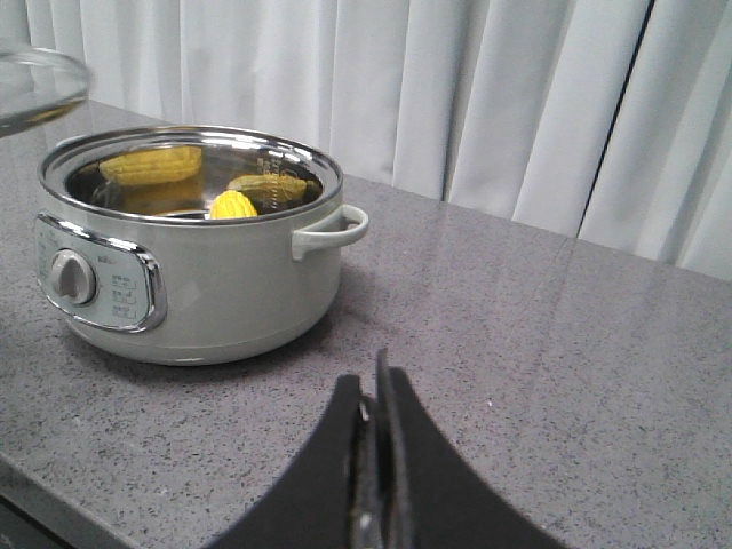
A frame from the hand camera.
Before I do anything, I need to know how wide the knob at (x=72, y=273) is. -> 3.3 cm
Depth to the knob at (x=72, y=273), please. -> 38.6 cm
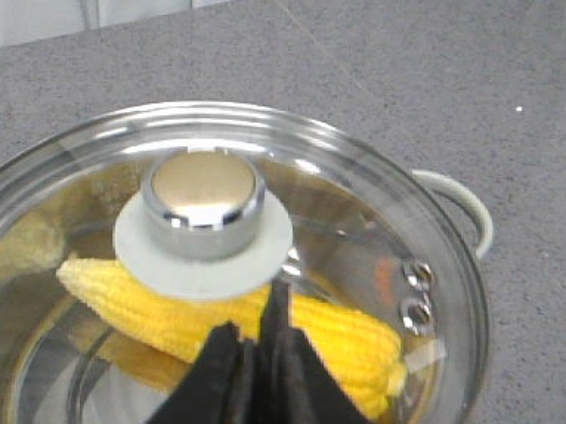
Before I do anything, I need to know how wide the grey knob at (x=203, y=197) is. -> 4.1 cm
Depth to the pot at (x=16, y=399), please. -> 33.6 cm
